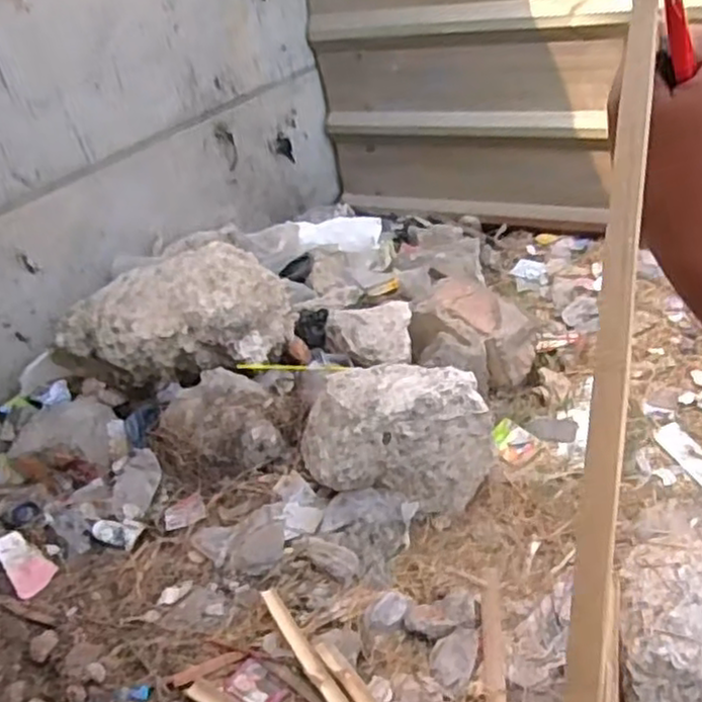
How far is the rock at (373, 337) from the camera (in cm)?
155.3
